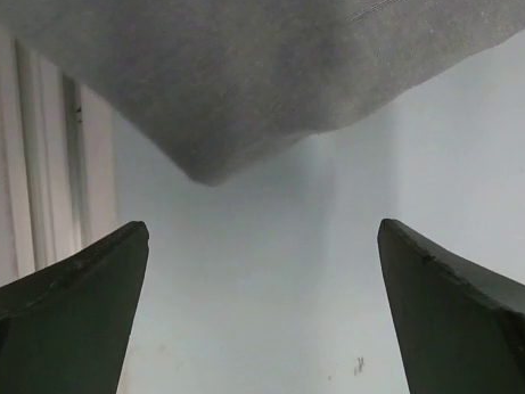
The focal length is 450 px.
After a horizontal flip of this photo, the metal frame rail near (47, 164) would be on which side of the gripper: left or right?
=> right
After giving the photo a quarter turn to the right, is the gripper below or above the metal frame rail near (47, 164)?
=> below
